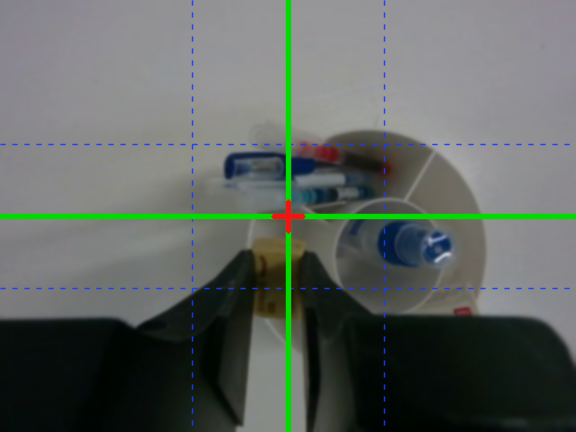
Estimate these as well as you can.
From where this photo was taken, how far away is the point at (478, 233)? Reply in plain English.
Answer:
In camera coordinates, the point at (478, 233) has a depth of 8.5 inches.
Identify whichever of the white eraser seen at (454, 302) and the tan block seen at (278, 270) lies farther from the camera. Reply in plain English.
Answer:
Looking at the white eraser seen at (454, 302) and the tan block seen at (278, 270), the one further back is the white eraser.
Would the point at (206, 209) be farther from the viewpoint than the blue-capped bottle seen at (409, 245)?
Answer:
yes
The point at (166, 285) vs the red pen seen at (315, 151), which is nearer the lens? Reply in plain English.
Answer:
Out of the point at (166, 285) and the red pen seen at (315, 151), closest to the camera is the red pen seen at (315, 151).
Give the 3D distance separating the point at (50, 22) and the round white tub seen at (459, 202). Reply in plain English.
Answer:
The real-world distance between the point at (50, 22) and the round white tub seen at (459, 202) is approximately 12.9 inches.
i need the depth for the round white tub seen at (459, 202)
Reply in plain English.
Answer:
The round white tub seen at (459, 202) sits 8.5 inches from the camera.
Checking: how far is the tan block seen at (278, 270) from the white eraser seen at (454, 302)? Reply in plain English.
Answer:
The vector from the tan block seen at (278, 270) to the white eraser seen at (454, 302) has a length of 4.8 inches.
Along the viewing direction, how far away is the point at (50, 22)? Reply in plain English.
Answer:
Looking through the camera, the point at (50, 22) is about 10.6 inches away.
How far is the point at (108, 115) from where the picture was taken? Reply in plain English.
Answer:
The distance from the camera to the point at (108, 115) is 10.8 inches.
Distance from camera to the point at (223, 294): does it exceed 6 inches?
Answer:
no
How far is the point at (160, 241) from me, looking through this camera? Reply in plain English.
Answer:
The point at (160, 241) sits 11.1 inches from the camera.
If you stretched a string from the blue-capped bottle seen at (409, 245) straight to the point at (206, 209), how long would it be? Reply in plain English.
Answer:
The direct distance between the blue-capped bottle seen at (409, 245) and the point at (206, 209) works out to 7.0 inches.
